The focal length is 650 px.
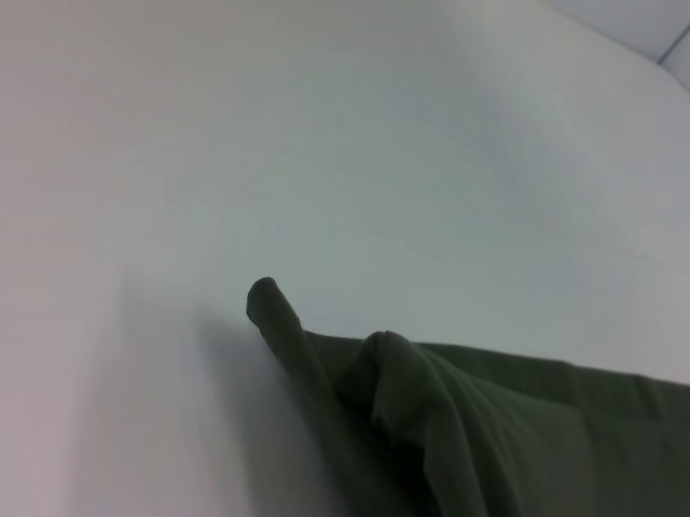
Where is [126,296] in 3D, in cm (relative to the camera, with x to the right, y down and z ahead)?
(-8.0, 1.3, 25.0)

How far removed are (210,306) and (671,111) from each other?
0.873 meters

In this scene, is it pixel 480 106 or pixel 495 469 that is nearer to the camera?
pixel 495 469

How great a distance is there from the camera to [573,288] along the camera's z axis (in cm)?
43.0

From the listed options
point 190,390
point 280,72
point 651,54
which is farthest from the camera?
point 651,54

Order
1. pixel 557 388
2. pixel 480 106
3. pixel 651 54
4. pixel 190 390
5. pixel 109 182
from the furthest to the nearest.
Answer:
1. pixel 651 54
2. pixel 480 106
3. pixel 557 388
4. pixel 109 182
5. pixel 190 390

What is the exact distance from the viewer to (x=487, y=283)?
0.382m

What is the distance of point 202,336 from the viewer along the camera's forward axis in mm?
255

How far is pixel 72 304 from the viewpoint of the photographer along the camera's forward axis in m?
0.237

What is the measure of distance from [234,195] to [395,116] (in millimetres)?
196

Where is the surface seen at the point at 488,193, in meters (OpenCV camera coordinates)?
(0.107, -0.049, 0.467)

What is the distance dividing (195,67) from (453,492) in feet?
0.914

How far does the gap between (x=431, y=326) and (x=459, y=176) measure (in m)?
0.170

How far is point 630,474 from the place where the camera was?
331 mm

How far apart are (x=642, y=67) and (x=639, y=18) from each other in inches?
3.08

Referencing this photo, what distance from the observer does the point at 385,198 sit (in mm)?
393

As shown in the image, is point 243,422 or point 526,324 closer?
point 243,422

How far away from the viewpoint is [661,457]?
0.349 meters

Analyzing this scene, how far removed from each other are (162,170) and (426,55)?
0.363 meters

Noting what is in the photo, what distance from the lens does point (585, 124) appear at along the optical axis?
692mm

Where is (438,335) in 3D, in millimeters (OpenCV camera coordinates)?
(50, 36, 325)

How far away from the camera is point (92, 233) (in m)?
0.264

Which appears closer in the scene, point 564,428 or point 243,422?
point 243,422
